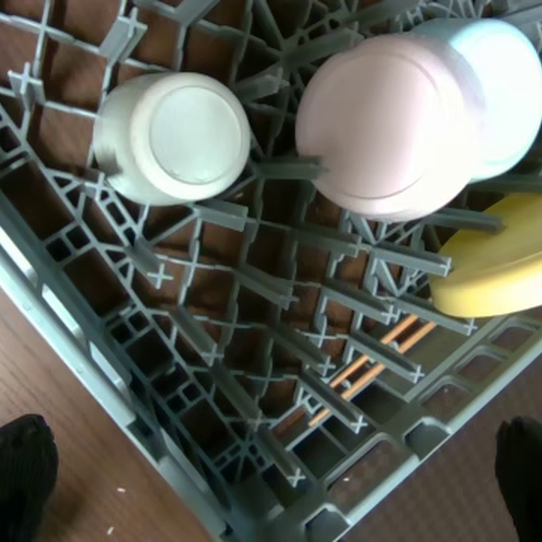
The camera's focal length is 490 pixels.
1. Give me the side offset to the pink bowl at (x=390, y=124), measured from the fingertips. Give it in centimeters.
right 7 cm
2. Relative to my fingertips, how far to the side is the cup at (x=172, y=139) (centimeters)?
left 4 cm
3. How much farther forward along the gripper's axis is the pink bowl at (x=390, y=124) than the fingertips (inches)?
around 9 in
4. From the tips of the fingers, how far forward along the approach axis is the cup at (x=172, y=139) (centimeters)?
around 16 cm
